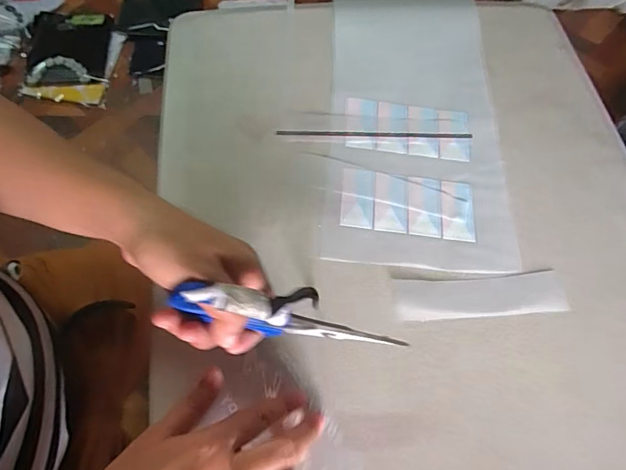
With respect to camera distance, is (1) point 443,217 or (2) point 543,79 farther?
(2) point 543,79

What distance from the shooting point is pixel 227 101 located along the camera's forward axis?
1.472ft

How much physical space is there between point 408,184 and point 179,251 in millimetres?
246

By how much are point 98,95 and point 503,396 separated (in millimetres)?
1238

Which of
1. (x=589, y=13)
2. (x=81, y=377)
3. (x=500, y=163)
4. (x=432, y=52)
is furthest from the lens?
(x=589, y=13)

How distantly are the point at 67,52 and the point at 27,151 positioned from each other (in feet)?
3.739

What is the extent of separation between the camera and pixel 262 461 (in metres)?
0.275

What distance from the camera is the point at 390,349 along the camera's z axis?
36.3 cm

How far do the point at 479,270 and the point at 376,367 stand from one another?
129mm

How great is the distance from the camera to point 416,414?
1.127ft

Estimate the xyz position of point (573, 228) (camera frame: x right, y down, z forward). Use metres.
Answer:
(0.243, -0.006, 0.420)

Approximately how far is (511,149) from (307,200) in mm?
216

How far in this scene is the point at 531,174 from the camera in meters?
0.440

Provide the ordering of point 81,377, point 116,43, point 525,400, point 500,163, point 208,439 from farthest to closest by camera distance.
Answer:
point 116,43, point 500,163, point 81,377, point 525,400, point 208,439

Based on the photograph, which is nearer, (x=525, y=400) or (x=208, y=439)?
(x=208, y=439)

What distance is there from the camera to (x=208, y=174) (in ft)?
1.355

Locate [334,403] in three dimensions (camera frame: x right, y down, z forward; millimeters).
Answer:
(17, 131, 341)

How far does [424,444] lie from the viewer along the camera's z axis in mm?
335

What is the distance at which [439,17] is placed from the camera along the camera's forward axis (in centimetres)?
50.8

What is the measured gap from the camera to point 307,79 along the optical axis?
1.528 feet

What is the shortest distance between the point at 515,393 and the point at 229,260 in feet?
0.831

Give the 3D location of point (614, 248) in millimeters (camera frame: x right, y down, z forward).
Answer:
(277, 12, 415)
